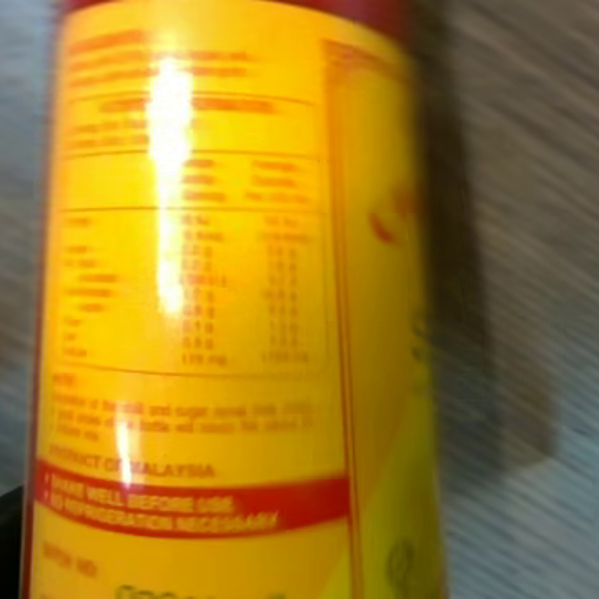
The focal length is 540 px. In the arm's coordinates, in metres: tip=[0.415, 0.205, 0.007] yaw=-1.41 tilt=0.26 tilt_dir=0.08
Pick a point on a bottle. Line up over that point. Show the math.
Bottle: pixel (232, 483)
Where the gripper would land: (345, 447)
Gap right in the picture ≈ -0.012 m
Gap up in the picture ≈ 0.023 m, ignoring height (the point only appears below the landing spot because of the viewpoint)
Picture right, in the arm's axes = (cos(yaw), sin(yaw)) = (cos(-1.41), sin(-1.41)) = (0.160, -0.987)
Picture up, in the arm's axes = (-sin(yaw), cos(yaw)) = (0.987, 0.160)
Move = gap right × picture right + gap up × picture up = -0.012 × (0.160, -0.987) + 0.023 × (0.987, 0.160) = (0.021, 0.016) m
Goal = tip + move = (0.415, 0.205) + (0.021, 0.016) = (0.436, 0.221) m
Distance to move = √(0.021² + 0.016²) = 0.026 m
Already lined up (within 0.02 m)? 0.026 ≥ 0.02, so no
